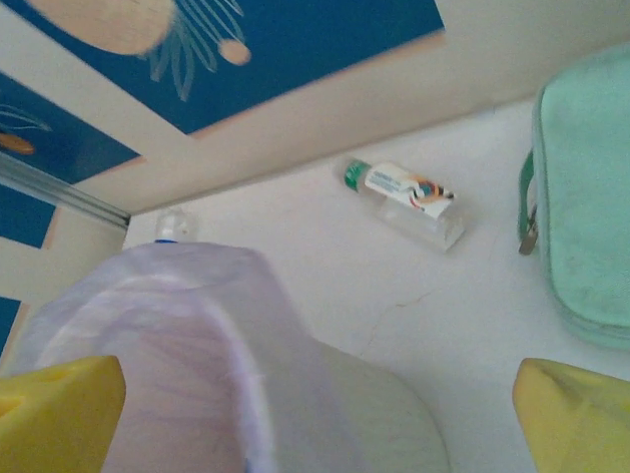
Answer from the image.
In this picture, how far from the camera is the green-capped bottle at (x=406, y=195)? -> Roughly 445 mm from the viewpoint.
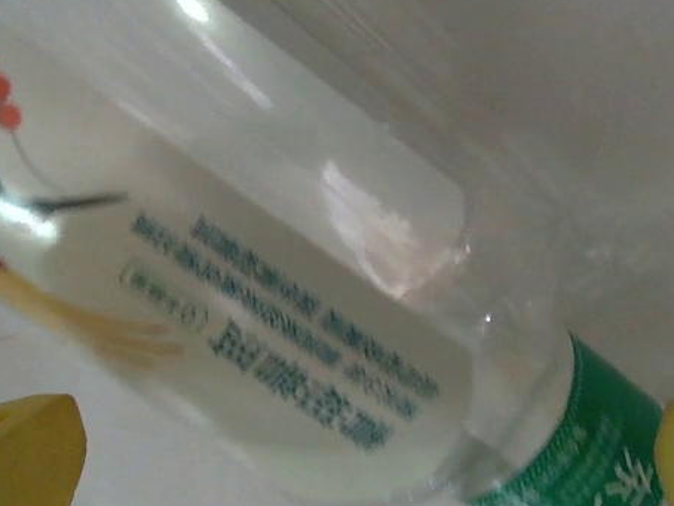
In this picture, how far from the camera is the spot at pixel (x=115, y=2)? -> Roughly 129 mm from the viewpoint.
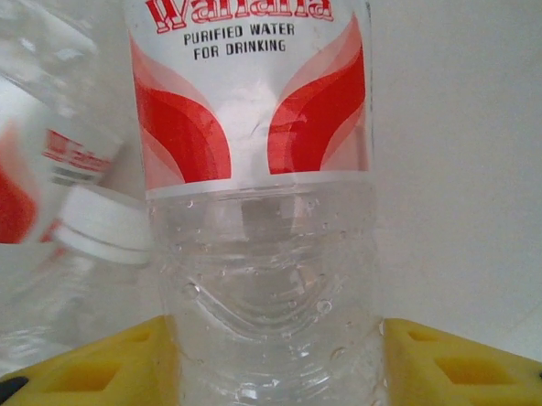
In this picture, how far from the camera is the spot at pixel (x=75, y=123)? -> Roughly 115 mm from the viewpoint.
